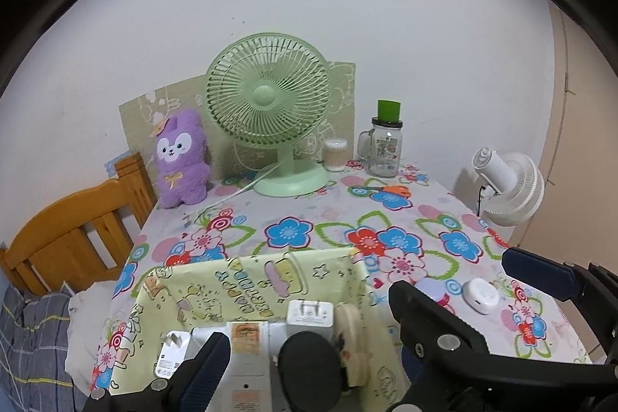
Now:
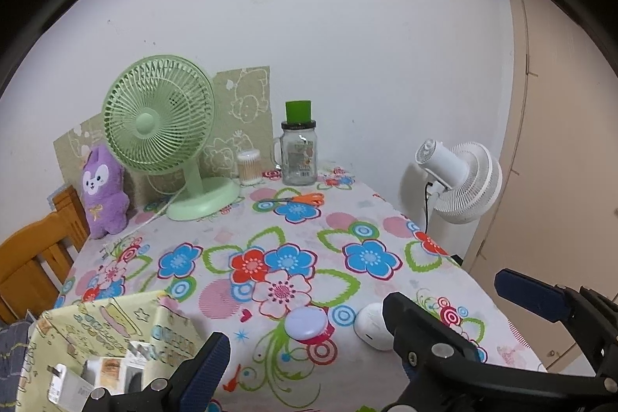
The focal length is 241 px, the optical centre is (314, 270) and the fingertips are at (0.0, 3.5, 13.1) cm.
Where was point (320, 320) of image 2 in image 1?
[439, 289]
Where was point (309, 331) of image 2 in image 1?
[434, 296]
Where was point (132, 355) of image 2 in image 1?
[298, 314]
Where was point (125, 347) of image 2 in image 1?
[275, 309]
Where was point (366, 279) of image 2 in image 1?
[462, 261]
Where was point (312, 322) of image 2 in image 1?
[434, 290]
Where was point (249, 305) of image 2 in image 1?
[378, 275]
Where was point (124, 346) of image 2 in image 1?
[272, 307]
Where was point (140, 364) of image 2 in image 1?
[311, 321]
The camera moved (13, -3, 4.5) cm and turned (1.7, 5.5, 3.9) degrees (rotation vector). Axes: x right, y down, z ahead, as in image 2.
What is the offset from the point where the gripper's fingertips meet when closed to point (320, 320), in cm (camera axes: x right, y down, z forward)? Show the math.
Same point in image 1: (439, 289)
Lens distortion: too large to triangulate
Estimated depth ≈ 24.4 cm
Right of the camera = (x - centre x) · depth / focal length = (320 - 314) · 24.4 / 241 = 0.6 cm
Down from the camera = (y - centre y) · depth / focal length = (320 - 270) · 24.4 / 241 = 5.1 cm
From the fingertips = (right, down, depth) - fingertips = (0.6, 5.1, 24.4) - (0.0, 3.5, 13.1) = (0.6, 1.6, 11.3) cm
If I closed now, would that point be between the fingertips? no
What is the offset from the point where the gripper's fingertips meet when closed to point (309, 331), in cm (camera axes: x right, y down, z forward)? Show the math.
Same point in image 1: (434, 296)
Lens distortion: too large to triangulate
Estimated depth ≈ 23.7 cm
Right of the camera = (x - centre x) · depth / focal length = (309 - 314) · 23.7 / 241 = -0.5 cm
Down from the camera = (y - centre y) · depth / focal length = (331 - 270) · 23.7 / 241 = 6.0 cm
From the fingertips = (right, down, depth) - fingertips = (-0.5, 6.0, 23.7) - (0.0, 3.5, 13.1) = (-0.5, 2.5, 10.6) cm
If I closed now, would that point be between the fingertips? no
